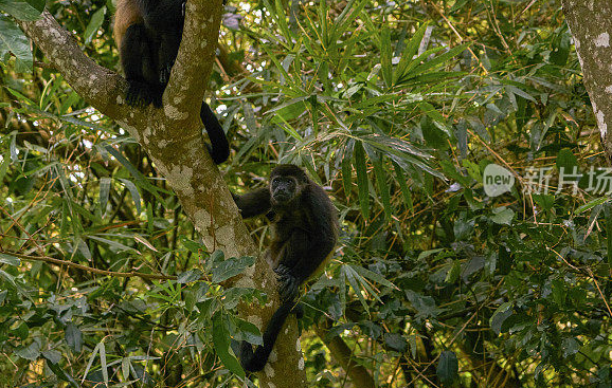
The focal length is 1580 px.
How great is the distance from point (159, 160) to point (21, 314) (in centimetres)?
251

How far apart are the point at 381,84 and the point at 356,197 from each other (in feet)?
5.75

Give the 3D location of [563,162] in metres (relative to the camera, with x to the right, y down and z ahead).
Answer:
(1.09, -0.13, 6.72)

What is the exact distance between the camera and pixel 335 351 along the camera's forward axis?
1040 centimetres

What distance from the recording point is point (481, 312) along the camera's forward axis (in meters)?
9.48

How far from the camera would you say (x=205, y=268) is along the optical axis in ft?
16.6

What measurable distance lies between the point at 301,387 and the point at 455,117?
2.77 metres

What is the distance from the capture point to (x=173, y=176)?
5.57 metres

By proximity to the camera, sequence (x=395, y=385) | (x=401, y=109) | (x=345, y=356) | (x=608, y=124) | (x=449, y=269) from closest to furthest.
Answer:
(x=608, y=124) < (x=401, y=109) < (x=449, y=269) < (x=345, y=356) < (x=395, y=385)

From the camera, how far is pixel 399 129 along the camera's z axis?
25.8 feet

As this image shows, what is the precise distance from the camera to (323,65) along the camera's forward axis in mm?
6953

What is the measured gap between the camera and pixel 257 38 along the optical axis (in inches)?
368

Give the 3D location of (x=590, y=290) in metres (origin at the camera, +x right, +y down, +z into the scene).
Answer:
(1.53, 0.52, 8.56)

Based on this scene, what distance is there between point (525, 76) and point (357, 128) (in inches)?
49.5

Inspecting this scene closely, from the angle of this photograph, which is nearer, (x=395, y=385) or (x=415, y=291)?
(x=415, y=291)

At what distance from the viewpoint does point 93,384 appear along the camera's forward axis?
8236 mm

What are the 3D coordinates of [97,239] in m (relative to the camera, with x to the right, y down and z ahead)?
(-1.09, 0.24, 8.31)

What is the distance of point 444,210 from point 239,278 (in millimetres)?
3699

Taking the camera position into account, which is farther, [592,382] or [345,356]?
[345,356]

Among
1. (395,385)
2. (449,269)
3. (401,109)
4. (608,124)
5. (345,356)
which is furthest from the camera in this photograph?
(395,385)

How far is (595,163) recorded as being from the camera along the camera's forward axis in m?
8.59

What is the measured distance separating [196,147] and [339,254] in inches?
140

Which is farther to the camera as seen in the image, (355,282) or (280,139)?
(280,139)
